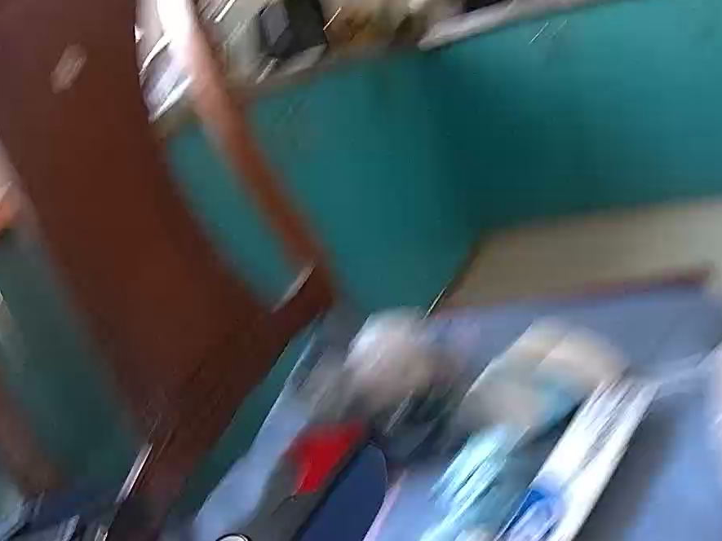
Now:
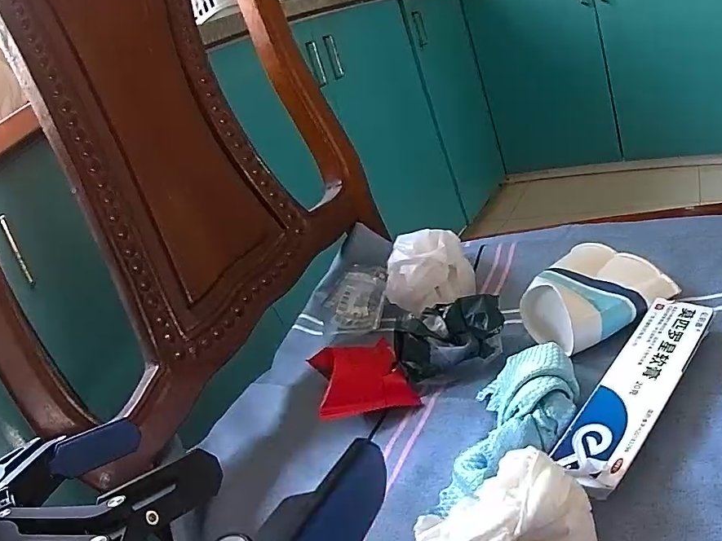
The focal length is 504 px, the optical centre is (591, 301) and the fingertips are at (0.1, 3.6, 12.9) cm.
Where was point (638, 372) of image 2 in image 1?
[578, 457]
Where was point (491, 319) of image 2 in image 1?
[449, 405]
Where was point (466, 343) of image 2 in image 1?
[426, 428]
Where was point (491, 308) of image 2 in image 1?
[449, 394]
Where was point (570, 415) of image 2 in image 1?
[519, 496]
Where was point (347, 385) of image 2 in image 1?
[318, 472]
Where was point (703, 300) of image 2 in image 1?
[643, 382]
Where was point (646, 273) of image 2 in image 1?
[589, 357]
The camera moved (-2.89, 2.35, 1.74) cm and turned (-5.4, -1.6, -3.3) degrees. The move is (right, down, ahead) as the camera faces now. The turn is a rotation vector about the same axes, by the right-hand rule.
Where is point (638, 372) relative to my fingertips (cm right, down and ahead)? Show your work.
Match in image 1: (578, 457)
Lens distortion: small
With the camera's turn undone = (578, 457) rotated by (5.4, 1.6, 3.3) degrees = (585, 406)
Disparity in x = 585 - 638 = -53 px
Pixels from centre = 585 - 591 = -6 px
Depth = (focal length × move right - pixels from centre × move ahead) / disparity = (504 × (-2.89) - (-6) × 1.74) / (-53) = (-1456.56 - (-10.44)) / (-53) = -1446.12 / (-53) = 27.3 cm
Right of the camera = (x - centre x) × depth / focal length = (638 - 591) × 27.3 / 504 = 2.5 cm
Down from the camera = (y - centre y) × depth / focal length = (372 - 301) × 27.3 / 504 = 3.8 cm
From the fingertips = (right, down, depth) - fingertips = (2.5, 3.8, 27.3) - (0.1, 3.6, 12.9) = (2.4, 0.2, 14.4) cm
Between the fingers? no
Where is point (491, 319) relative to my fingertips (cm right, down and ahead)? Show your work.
Match in image 1: (449, 405)
Lens distortion: too large to triangulate
Estimated depth ≈ 30.7 cm
Right of the camera ≈ -6.2 cm
Down from the camera ≈ 1.2 cm
From the fingertips = (right, down, depth) - fingertips = (-6.2, 1.2, 30.7) - (0.1, 3.6, 12.9) = (-6.3, -2.4, 17.8) cm
Between the fingers? no
